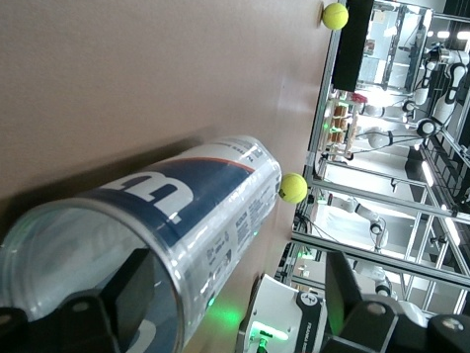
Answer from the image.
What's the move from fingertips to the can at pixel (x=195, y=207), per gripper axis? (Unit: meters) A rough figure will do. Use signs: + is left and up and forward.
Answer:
0.02, 0.03, 0.00
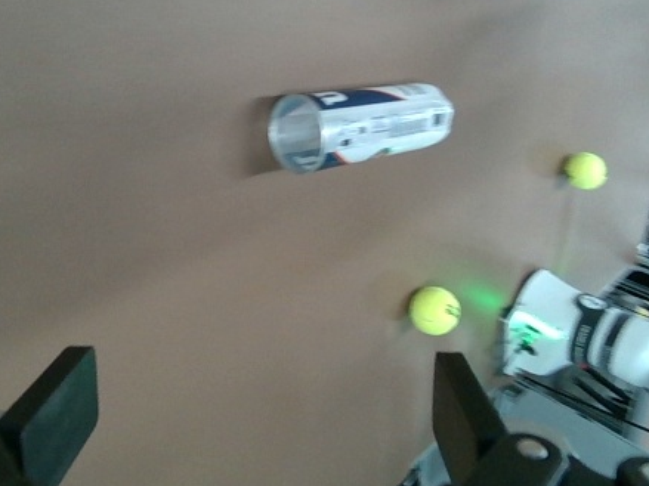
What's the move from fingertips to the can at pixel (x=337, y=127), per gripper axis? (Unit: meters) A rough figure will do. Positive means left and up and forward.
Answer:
-0.04, 0.07, 0.37
